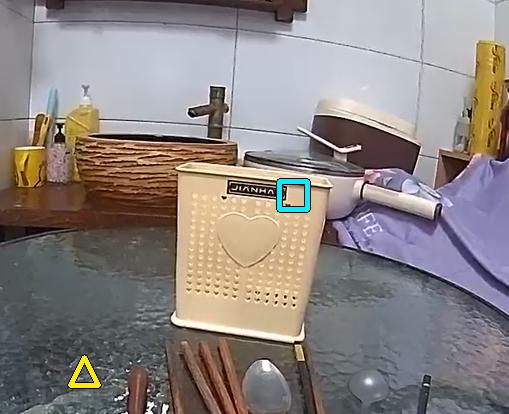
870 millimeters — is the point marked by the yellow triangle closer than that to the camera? yes
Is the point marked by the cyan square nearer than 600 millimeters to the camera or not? yes
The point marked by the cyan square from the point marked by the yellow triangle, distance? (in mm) It's about 236 millimeters.
